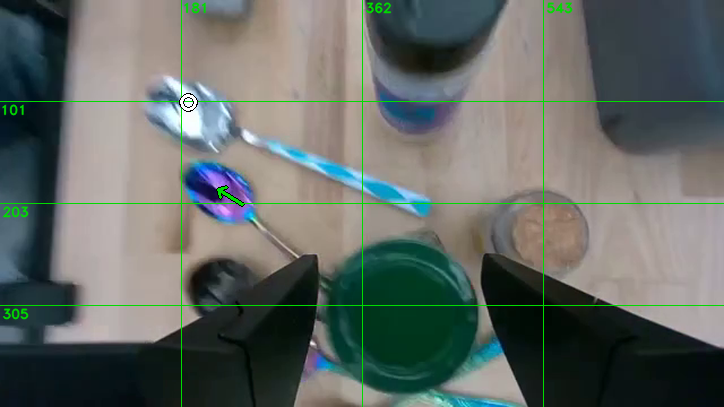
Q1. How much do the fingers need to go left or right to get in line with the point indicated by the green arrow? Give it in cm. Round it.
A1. 9 left

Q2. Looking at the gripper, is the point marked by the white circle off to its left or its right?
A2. left

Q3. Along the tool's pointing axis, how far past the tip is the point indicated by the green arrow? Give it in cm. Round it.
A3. 10

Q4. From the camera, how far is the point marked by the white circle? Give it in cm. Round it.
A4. 21

